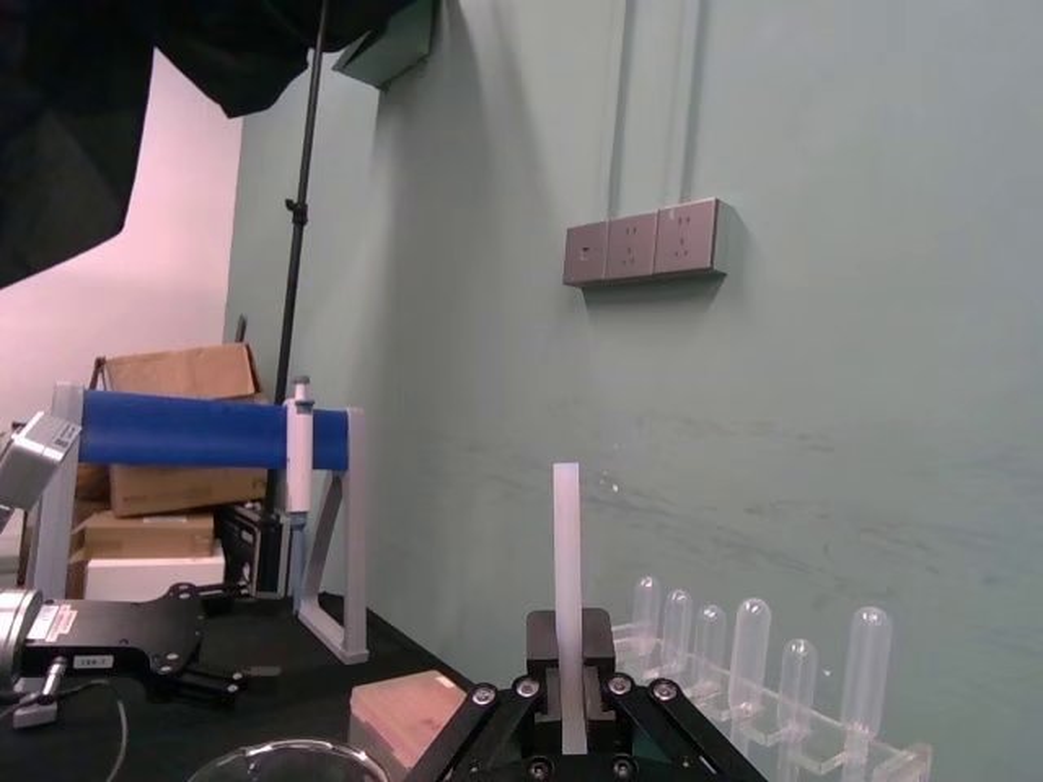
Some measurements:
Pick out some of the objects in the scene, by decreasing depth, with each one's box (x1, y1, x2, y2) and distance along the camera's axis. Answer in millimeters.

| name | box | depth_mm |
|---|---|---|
| cardboard box | [99, 344, 267, 516] | 1767 |
| cardboard box | [72, 510, 213, 559] | 1663 |
| black light stand | [264, 0, 329, 512] | 1202 |
| black softbox | [0, 0, 411, 287] | 1138 |
| white plastic stand | [298, 409, 368, 663] | 733 |
| blue roll | [80, 391, 349, 471] | 593 |
| white plastic stand | [26, 383, 83, 600] | 552 |
| clear test tube | [632, 575, 662, 660] | 344 |
| clear test tube | [660, 590, 693, 679] | 327 |
| clear test tube | [694, 604, 728, 697] | 305 |
| clear test tube | [728, 598, 771, 718] | 284 |
| clear test tube rack | [613, 577, 932, 782] | 275 |
| clear test tube | [777, 639, 818, 736] | 268 |
| clear test tube | [841, 606, 893, 738] | 256 |

